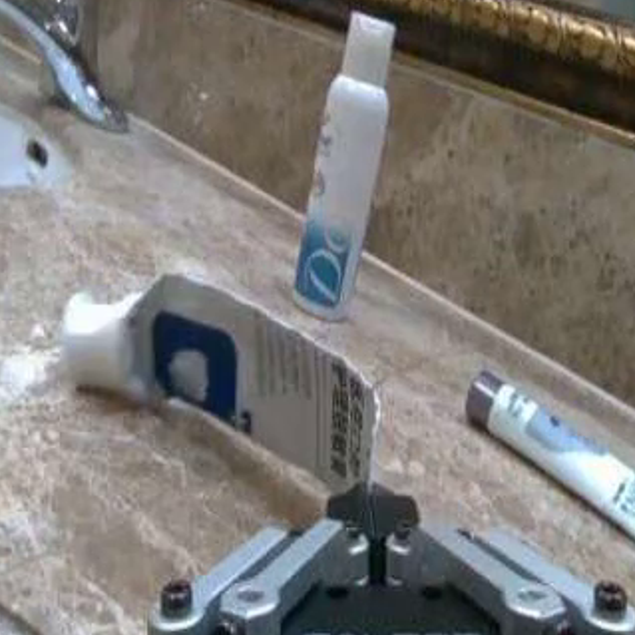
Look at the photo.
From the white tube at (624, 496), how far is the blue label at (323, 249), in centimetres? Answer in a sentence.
In the real scene, the white tube at (624, 496) and the blue label at (323, 249) are separated by 19.6 cm, point to point.

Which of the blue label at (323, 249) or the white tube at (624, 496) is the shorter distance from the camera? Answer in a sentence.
Of the blue label at (323, 249) and the white tube at (624, 496), the lower depth value goes to the white tube.

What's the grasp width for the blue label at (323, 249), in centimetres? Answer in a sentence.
For the blue label at (323, 249), the width is 3.0 cm.

